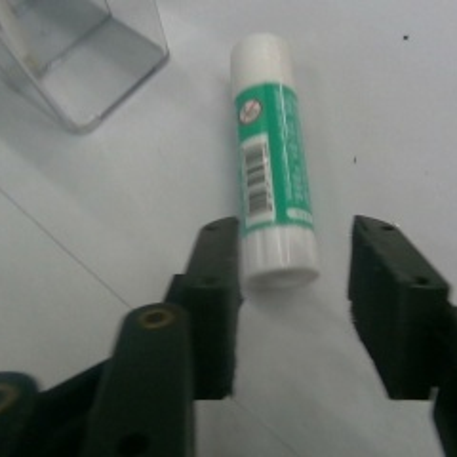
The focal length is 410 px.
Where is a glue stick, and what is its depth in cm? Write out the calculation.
Location: (280, 252)
Edge pixels: (241, 162), (303, 159)
Apparent size = √((303 - 241)² + (162 - 159)²) = 62 px
Real size ≈ 2.2 cm
Distance = focal length · real size / apparent size = 410 · 2.2 / 62 = 14.5 cm
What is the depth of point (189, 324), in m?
0.069
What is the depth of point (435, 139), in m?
0.170
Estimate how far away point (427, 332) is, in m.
0.073
